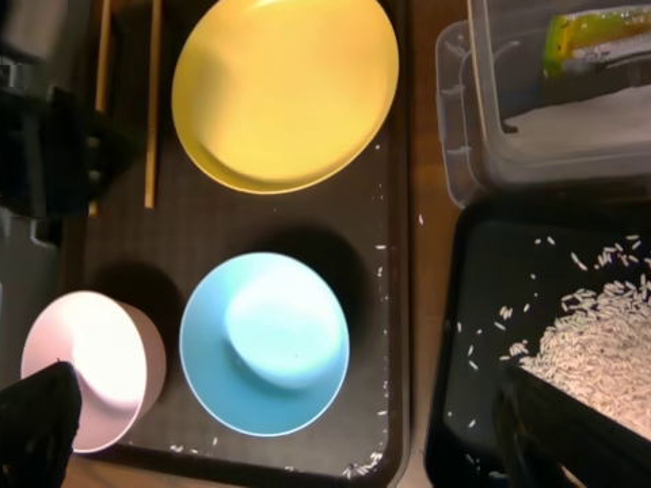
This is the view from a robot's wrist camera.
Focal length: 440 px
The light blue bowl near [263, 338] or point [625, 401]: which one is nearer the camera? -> Point [625, 401]
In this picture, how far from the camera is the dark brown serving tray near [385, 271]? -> 32.2 cm
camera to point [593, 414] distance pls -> 7.6 cm
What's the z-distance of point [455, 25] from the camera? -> 33.0 cm
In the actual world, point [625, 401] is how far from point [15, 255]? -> 44.9 cm
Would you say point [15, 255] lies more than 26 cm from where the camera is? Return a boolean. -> True
